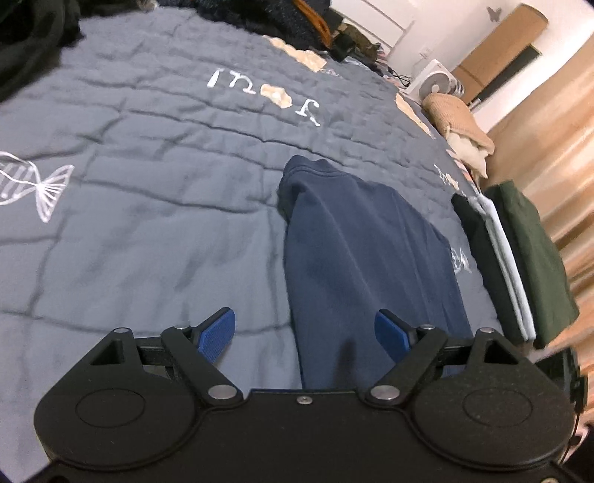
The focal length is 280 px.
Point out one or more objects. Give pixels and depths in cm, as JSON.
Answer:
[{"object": "navy garment", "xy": [356, 245], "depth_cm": 23.4}, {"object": "grey quilted bed", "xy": [149, 208], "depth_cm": 18.4}]

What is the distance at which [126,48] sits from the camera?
0.26 metres

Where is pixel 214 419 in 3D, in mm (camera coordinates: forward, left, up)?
(50, 20, -38)

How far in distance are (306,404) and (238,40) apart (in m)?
0.66

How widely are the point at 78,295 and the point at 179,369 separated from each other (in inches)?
4.59

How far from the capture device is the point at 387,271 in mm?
242

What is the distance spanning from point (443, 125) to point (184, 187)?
1.53 meters

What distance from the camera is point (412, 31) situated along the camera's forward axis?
4.436 ft

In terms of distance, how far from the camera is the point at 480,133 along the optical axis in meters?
1.35

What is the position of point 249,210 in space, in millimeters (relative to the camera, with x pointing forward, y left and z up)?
(239, 48, 29)

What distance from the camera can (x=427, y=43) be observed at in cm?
144.0

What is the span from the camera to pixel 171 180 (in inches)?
8.14

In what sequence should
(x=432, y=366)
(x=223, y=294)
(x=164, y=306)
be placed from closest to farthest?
1. (x=432, y=366)
2. (x=164, y=306)
3. (x=223, y=294)

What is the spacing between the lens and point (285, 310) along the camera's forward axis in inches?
7.92

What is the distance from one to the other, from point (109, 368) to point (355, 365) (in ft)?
0.52

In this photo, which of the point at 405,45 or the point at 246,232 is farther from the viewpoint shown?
the point at 405,45

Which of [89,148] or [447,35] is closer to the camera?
[89,148]

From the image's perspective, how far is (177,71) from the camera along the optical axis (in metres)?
0.29
